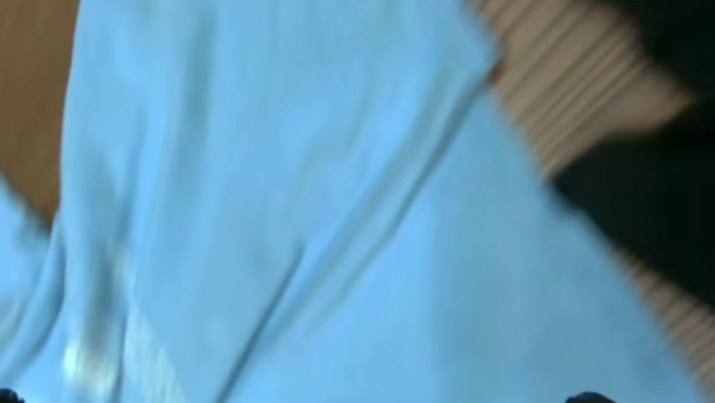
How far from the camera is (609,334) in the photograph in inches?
10.62

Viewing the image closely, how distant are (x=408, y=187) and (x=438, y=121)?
0.117 ft

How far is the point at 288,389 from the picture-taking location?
1.052 ft

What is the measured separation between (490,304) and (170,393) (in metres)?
0.206

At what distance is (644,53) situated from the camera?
258mm

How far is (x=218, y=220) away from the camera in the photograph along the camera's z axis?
326mm

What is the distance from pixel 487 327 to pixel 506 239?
44 millimetres

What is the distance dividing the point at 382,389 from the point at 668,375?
0.434ft

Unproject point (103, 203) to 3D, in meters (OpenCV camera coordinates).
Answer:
(-0.164, 0.001, 0.349)

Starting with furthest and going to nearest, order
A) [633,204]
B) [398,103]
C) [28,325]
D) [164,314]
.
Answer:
[28,325] > [164,314] > [398,103] > [633,204]

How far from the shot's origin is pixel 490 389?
287 millimetres

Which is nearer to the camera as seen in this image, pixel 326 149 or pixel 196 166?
pixel 326 149

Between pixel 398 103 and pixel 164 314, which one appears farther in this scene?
pixel 164 314

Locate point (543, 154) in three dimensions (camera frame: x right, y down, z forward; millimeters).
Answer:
(85, -22, 273)

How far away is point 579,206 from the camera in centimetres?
27.0

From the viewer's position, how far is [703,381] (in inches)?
10.29

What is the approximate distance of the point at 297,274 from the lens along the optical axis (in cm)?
31.4

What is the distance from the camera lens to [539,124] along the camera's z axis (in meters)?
0.273

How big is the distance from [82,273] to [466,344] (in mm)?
249

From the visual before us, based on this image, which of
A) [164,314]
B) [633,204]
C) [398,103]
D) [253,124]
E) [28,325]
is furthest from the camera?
[28,325]

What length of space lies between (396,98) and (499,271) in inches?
3.89

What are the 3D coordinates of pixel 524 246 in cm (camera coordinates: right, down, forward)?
(7.8, 2.2, 27.8)

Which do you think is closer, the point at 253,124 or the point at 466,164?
the point at 466,164
